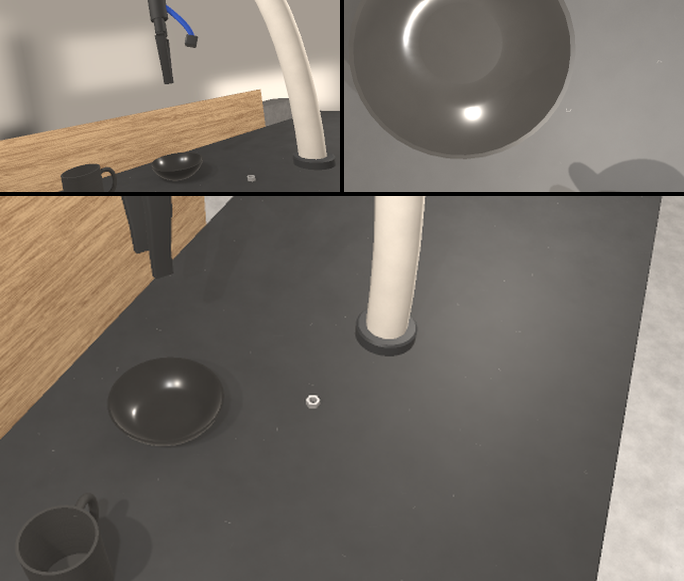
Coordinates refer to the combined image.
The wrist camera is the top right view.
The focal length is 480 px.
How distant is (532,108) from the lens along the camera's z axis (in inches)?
12.89

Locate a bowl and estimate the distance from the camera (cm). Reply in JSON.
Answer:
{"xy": [462, 49], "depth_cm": 33.2}

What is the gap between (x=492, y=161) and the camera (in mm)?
369

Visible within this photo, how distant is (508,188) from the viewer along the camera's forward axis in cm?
37.8

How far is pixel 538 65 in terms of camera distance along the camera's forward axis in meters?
0.329

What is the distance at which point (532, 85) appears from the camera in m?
0.332

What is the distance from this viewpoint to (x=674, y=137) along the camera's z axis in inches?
14.93

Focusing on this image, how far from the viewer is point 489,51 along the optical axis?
0.335 m
